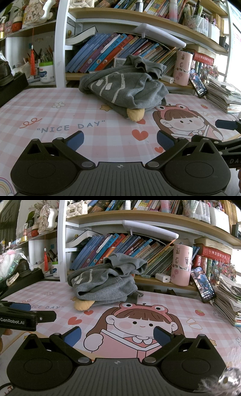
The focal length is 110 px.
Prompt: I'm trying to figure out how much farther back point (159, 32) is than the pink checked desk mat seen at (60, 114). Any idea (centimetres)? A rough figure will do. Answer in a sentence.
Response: That's about 9 cm.

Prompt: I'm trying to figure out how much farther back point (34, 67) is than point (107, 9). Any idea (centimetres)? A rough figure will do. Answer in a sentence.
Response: That's about 7 cm.

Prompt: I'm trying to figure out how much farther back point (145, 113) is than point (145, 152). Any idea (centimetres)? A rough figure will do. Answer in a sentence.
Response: That's about 11 cm.

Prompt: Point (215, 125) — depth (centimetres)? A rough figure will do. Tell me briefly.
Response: Estimated at 26 cm.

